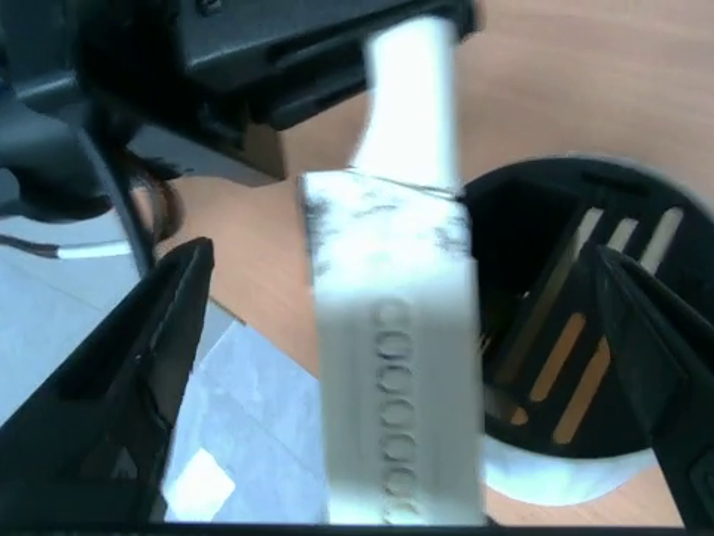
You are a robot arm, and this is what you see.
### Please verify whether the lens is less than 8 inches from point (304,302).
No

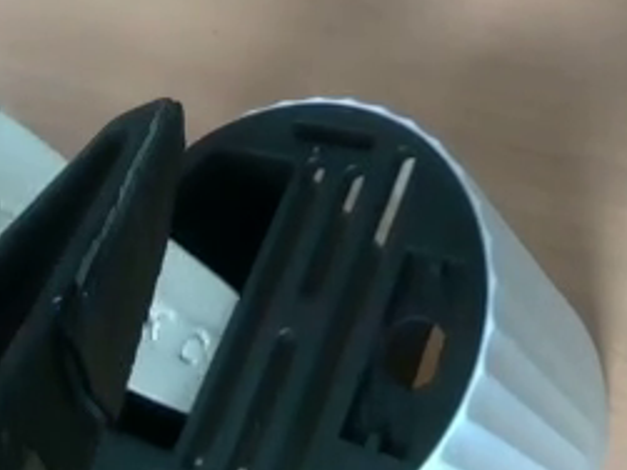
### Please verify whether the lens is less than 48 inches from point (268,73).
Yes

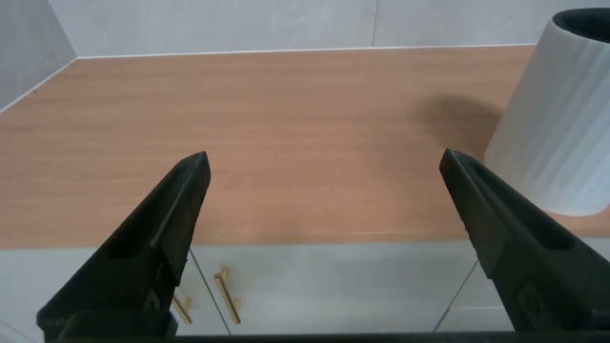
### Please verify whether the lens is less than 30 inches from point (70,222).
Yes

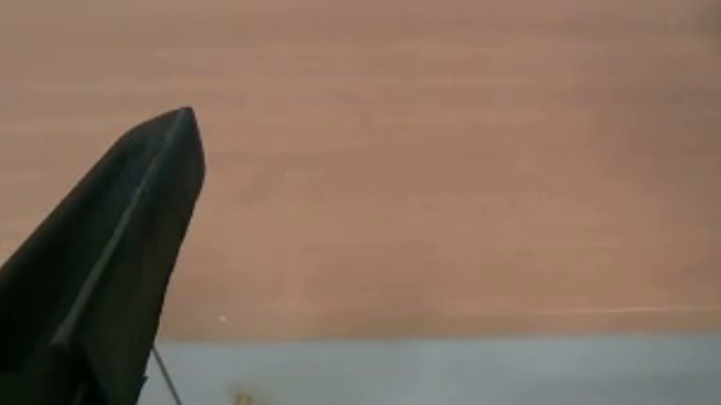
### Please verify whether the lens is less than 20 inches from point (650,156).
Yes

